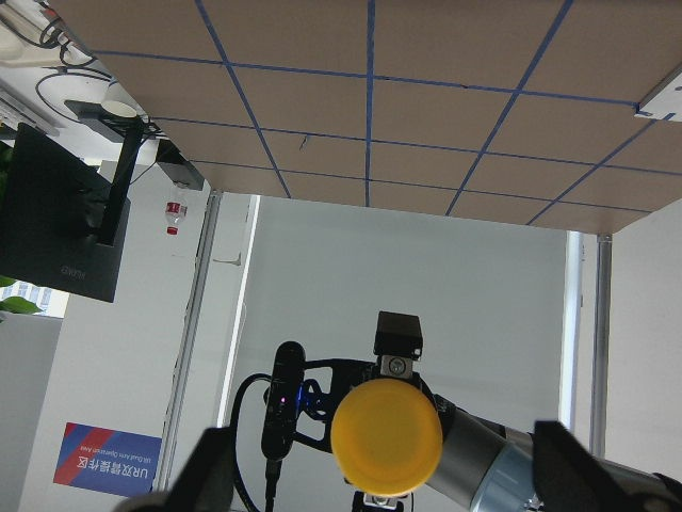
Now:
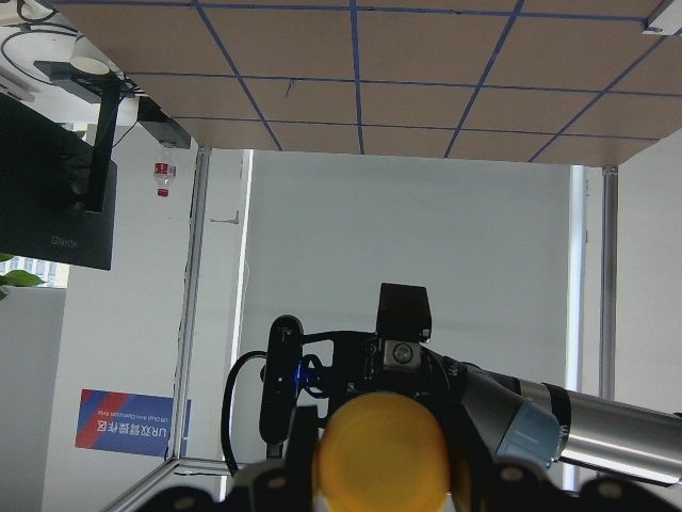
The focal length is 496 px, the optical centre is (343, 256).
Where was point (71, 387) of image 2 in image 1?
[56, 419]
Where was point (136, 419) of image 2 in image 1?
[119, 458]
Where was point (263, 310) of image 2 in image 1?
[258, 354]
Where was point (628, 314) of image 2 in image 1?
[621, 381]
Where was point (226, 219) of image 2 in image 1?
[229, 260]
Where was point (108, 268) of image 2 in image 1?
[111, 300]
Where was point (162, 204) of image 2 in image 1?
[170, 241]
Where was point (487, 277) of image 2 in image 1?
[482, 335]
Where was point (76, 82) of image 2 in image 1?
[102, 122]
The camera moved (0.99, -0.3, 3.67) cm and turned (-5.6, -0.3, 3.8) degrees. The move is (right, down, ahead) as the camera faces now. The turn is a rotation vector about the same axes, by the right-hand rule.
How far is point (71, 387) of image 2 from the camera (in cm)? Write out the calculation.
In image 1: (56, 419)
Lens distortion: small
With the camera's turn undone = (56, 419) rotated by (5.6, 0.3, -3.8) degrees = (77, 384)
Disparity in x = 77 - 71 = 6 px, too small to triangulate
Depth ≈ 265.1 cm
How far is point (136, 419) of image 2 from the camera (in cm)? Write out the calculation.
In image 1: (119, 458)
Lens distortion: small
With the camera's turn undone = (119, 458) rotated by (5.6, 0.3, -3.8) degrees = (142, 417)
Disparity in x = 142 - 136 = 6 px, too small to triangulate
Depth ≈ 262.1 cm
